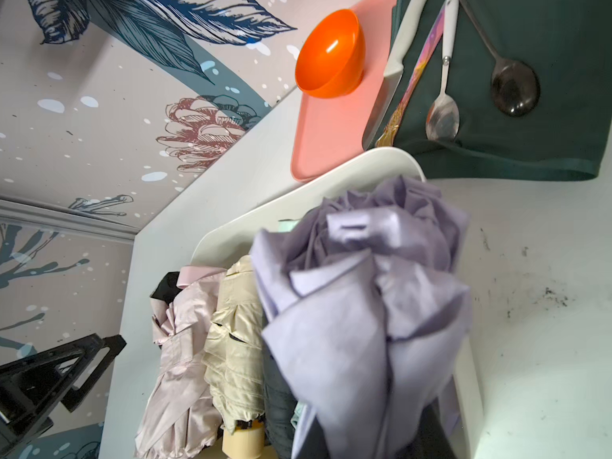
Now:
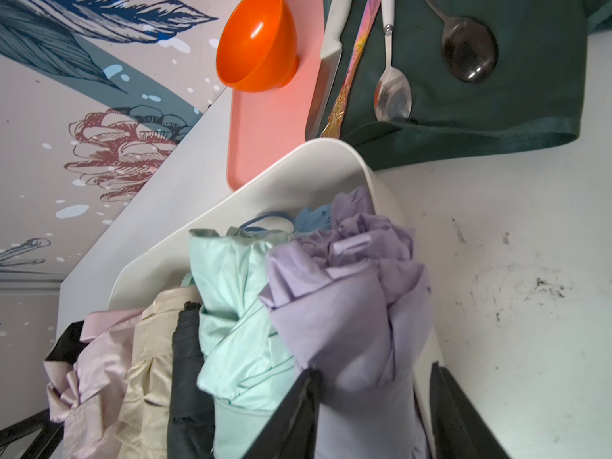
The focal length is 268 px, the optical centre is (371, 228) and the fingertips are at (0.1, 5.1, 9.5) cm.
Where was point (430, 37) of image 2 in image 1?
[482, 72]
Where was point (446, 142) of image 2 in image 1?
[484, 164]
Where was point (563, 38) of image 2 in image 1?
[595, 91]
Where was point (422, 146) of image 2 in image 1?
[463, 165]
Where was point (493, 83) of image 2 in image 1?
[531, 119]
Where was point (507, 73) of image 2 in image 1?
[544, 113]
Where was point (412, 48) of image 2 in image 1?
[465, 79]
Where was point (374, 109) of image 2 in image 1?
[425, 127]
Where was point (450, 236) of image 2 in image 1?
[477, 243]
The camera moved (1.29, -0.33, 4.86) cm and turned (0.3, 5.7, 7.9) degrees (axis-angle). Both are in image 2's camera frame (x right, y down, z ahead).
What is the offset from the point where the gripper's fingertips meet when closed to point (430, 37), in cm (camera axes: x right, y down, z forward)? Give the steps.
Match in image 1: (482, 72)
Lens distortion: small
Without the rotation = (482, 72) rotated by (-0.3, -5.7, -7.9) degrees = (430, 67)
Shift in y = 67 - 37 = 30 px
Pixels from centre = 67 - 228 = -161 px
Depth = (focal length * move down - pixels from centre * move ahead) / shift = (268 * (-0.33) - (-161) * 4.86) / 30 = (-88.44 - (-782.46)) / 30 = 694.02 / 30 = 23.1 cm
Right of the camera ~ 5.1 cm
Down from the camera ~ -15.4 cm
From the fingertips = (right, down, depth) - fingertips = (5.1, -15.4, 23.1) - (0.1, 5.1, 9.5) = (5.0, -20.5, 13.6) cm
Is that point where the fingertips would close? no
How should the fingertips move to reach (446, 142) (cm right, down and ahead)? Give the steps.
Match in image 1: (484, 164)
Lens distortion: small
Without the rotation = (484, 164) rotated by (-0.3, -5.7, -7.9) degrees = (444, 155)
Shift in y = 155 - 142 = 13 px
Pixels from centre = 155 - 228 = -73 px
Depth = (focal length * move down - pixels from centre * move ahead) / shift = (268 * (-0.33) - (-73) * 4.86) / 13 = (-88.44 - (-354.78)) / 13 = 266.34 / 13 = 20.5 cm
Right of the camera ~ 5.7 cm
Down from the camera ~ -6.1 cm
From the fingertips = (right, down, depth) - fingertips = (5.7, -6.1, 20.5) - (0.1, 5.1, 9.5) = (5.6, -11.2, 11.0) cm
Is that point where the fingertips would close? no
